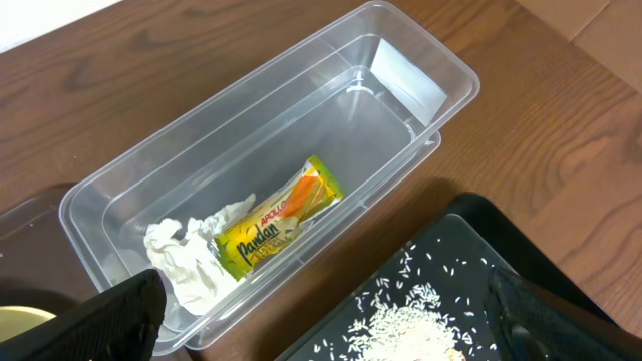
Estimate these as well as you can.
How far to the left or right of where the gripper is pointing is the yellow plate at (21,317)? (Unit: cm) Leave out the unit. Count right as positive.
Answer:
-24.2
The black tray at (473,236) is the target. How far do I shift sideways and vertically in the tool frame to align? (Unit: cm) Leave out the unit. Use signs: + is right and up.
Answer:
15.3, -11.3
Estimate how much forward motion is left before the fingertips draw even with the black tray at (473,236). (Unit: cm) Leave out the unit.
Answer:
19.8
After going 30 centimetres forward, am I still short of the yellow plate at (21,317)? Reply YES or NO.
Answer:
NO.
